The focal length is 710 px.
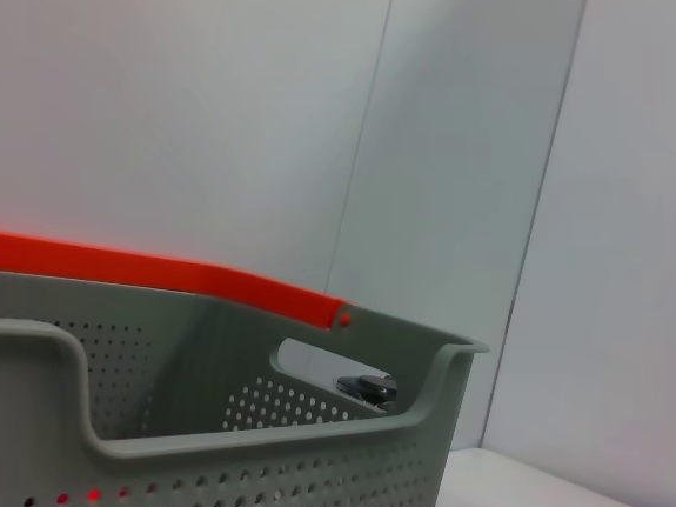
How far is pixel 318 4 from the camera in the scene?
605 millimetres

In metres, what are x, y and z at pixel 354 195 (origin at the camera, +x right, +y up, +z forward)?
(0.016, 0.056, 0.689)

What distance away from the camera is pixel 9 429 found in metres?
0.199

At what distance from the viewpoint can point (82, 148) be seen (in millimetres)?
478

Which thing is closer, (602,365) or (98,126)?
(98,126)

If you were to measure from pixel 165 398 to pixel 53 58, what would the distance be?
9.97 inches

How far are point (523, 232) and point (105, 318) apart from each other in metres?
0.624

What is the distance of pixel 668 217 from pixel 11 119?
744mm

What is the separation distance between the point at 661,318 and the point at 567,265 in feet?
0.428

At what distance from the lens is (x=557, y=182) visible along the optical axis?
96.2 centimetres

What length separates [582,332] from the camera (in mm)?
925

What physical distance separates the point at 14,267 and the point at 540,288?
0.700 m

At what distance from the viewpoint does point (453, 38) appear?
755mm

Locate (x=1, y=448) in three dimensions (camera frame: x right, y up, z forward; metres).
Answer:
(-0.093, -0.054, 0.199)

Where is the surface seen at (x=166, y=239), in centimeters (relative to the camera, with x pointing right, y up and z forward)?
(-13.0, 1.1, 54.0)

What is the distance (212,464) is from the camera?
0.831 feet

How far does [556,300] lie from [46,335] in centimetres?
83.9

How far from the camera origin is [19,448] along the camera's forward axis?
20.2 centimetres

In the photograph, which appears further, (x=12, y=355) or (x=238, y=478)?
(x=238, y=478)

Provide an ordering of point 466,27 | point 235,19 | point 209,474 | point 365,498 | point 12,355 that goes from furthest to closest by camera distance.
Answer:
point 466,27
point 235,19
point 365,498
point 209,474
point 12,355

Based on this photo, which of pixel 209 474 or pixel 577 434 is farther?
pixel 577 434

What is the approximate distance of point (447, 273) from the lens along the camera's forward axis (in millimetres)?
840

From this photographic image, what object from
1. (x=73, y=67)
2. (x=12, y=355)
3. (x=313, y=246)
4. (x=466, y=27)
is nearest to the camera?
(x=12, y=355)
